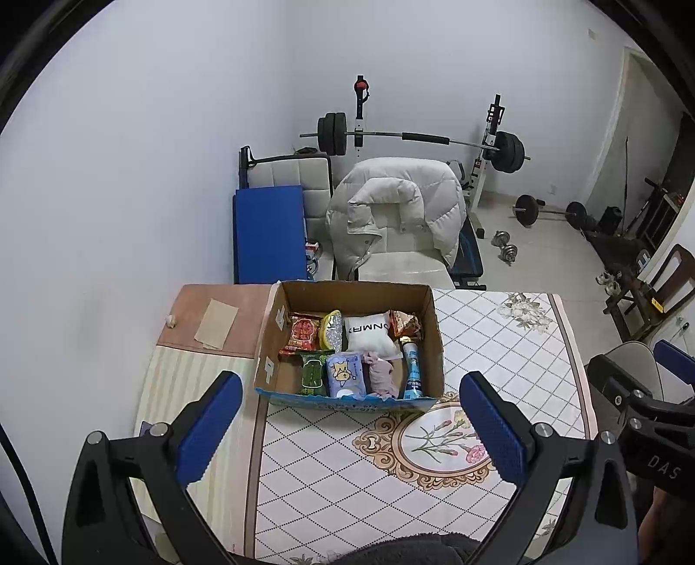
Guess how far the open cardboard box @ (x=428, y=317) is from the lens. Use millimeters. 588
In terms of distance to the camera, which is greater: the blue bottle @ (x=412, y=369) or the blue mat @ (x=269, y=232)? blue mat
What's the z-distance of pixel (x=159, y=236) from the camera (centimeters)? 61.3
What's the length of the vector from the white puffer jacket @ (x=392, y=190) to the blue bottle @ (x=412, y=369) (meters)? 0.743
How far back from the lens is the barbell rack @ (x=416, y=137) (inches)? 65.1
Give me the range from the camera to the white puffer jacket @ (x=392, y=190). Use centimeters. 100.4
